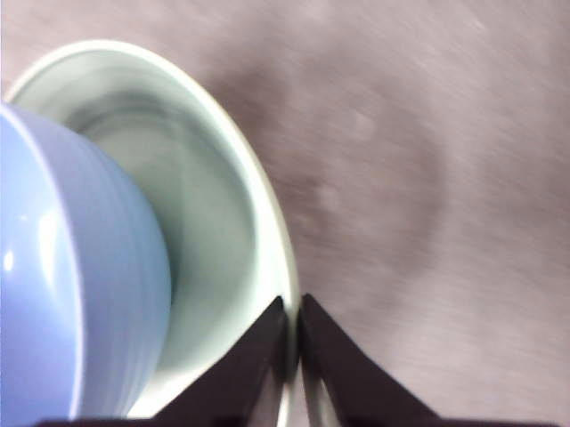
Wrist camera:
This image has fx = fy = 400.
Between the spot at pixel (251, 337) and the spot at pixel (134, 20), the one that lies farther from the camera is the spot at pixel (134, 20).
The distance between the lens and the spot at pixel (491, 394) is 16.6 cm.
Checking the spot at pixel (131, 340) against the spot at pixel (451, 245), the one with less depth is the spot at pixel (131, 340).
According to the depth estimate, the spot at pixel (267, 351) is 8.7 cm from the camera.
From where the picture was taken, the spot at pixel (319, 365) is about 8.4 cm away.
